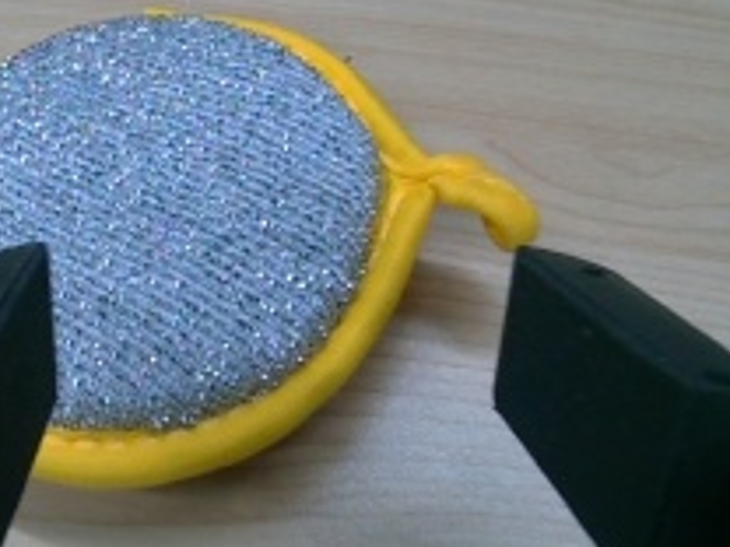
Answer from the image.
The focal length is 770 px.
distance the surface at (458, 219) and the surface at (373, 475)
Answer in cm. around 6.3 cm
distance the surface at (665, 292) and the surface at (215, 64)
Answer in cm. around 10.7 cm
distance the surface at (328, 120) and the surface at (440, 257)
Answer in cm. around 4.1 cm
Where along the depth axis is the surface at (373, 475), counting from the camera? Answer in cm. around 15.0 cm
Estimate depth: the surface at (415, 47). Answer in cm. around 21.1 cm
Compared to the surface at (328, 120), how much farther from the lens is the surface at (458, 219)? Answer in cm. around 2.4 cm
Camera-to-surface at (215, 64) range? Answer in cm. around 16.6 cm
